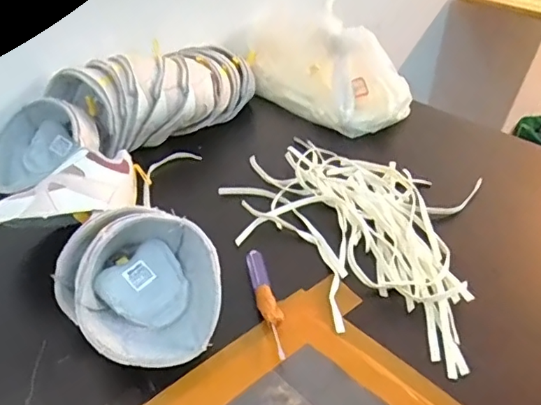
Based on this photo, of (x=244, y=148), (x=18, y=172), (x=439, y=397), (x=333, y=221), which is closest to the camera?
(x=439, y=397)

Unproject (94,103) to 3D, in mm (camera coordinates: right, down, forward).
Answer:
(-214, -120, 656)

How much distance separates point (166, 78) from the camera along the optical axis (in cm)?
65.8

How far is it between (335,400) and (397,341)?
80 mm

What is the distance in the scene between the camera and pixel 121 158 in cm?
51.6

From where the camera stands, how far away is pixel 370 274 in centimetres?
50.1

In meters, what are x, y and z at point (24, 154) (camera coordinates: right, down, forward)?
(-0.292, -0.057, 0.641)

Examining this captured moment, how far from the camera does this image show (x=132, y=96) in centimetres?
63.3

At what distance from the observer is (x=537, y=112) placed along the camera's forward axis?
236.0 centimetres

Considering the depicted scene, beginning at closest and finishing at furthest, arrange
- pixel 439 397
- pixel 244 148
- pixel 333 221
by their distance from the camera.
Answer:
pixel 439 397
pixel 333 221
pixel 244 148

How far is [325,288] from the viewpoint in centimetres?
48.9

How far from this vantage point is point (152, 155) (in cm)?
72.4

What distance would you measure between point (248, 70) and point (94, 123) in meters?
0.239

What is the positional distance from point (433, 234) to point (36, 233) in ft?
1.475

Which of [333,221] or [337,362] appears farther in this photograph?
[333,221]

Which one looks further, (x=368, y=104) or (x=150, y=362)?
(x=368, y=104)

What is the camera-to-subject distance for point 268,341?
17.24 inches

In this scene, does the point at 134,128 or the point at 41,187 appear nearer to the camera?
the point at 41,187

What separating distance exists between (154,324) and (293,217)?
0.671 feet

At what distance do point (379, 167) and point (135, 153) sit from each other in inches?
12.54

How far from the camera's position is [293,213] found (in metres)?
0.582

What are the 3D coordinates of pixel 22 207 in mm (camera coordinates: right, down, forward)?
(-218, 5, 476)

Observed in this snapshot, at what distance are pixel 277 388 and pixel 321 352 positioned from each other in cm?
4.9
